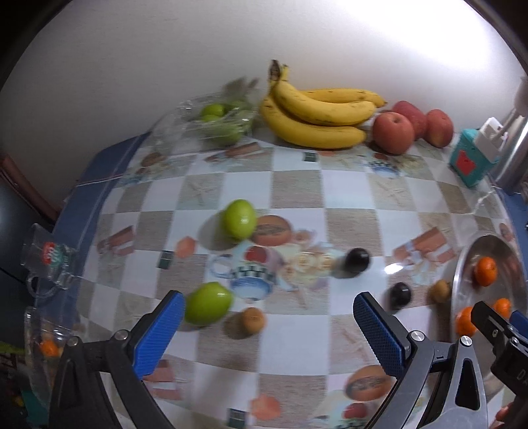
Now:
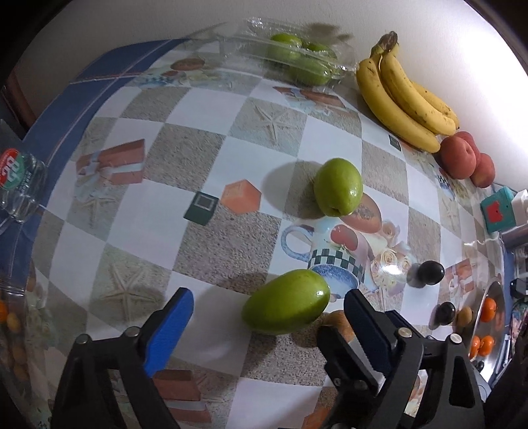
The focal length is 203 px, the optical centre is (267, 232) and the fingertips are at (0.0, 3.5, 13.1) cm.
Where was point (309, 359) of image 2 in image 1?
[241, 348]
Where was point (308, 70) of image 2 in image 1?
[221, 136]
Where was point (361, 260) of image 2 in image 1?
[273, 268]
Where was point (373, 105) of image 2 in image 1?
[282, 134]
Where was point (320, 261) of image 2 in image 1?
[237, 276]
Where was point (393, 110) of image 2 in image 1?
[296, 129]
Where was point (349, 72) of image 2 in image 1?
[251, 119]
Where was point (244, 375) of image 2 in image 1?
[198, 361]
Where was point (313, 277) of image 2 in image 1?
[212, 284]
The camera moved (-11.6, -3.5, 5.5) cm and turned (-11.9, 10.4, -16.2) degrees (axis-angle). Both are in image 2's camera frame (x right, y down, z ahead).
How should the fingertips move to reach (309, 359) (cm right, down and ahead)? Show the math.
Match in image 1: (241, 348)
Lens distortion: too large to triangulate
Depth ≈ 12.9 cm
Right of the camera ≈ 3.2 cm
Down from the camera ≈ 9.6 cm
From the fingertips = (right, down, depth) − fingertips = (3.2, 9.6, 12.9) − (0.0, 3.5, 13.1) = (3.2, 6.1, -0.2) cm
Between the fingers? no
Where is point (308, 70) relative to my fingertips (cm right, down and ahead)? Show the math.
Match in image 1: (221, 136)
Lens distortion: too large to triangulate
Depth ≈ 18.6 cm
Right of the camera ≈ 5.0 cm
Down from the camera ≈ -19.8 cm
From the fingertips = (right, down, depth) − fingertips = (5.0, -19.8, 18.6) − (0.0, 3.5, 13.1) = (5.0, -23.3, 5.5) cm
Between the fingers? no
